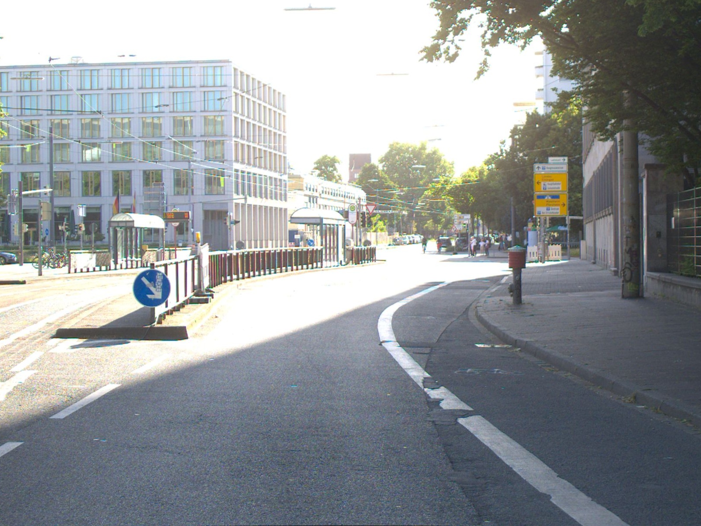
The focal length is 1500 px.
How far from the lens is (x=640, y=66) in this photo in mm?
28552

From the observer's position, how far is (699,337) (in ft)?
70.6

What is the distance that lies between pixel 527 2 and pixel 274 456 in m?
16.9

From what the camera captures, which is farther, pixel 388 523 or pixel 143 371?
pixel 143 371

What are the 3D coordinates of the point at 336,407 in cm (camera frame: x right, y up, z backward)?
(-13, -135, -1417)

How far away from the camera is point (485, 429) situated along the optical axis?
12650 mm

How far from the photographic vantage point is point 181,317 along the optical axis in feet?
82.7

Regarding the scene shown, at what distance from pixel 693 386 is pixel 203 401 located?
16.5 feet

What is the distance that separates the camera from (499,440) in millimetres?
11961

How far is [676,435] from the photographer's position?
12.5 meters

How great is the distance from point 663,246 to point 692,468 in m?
26.7

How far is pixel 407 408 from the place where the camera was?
1414 cm

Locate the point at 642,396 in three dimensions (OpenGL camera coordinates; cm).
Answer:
(295, -133, -1519)

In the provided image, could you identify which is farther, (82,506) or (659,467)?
(659,467)

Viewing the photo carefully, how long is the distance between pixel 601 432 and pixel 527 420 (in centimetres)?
94

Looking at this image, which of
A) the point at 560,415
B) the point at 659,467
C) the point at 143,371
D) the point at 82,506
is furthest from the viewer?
the point at 143,371

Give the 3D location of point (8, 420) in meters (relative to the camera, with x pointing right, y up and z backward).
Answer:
(-2.84, -1.30, -12.40)

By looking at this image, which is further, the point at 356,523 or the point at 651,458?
the point at 651,458

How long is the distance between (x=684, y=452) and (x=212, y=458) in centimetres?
365

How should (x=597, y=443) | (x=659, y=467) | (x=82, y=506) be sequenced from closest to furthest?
(x=82, y=506) < (x=659, y=467) < (x=597, y=443)

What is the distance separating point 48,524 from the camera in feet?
26.4

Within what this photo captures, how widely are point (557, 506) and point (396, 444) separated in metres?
2.68

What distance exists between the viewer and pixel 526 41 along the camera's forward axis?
26423 millimetres
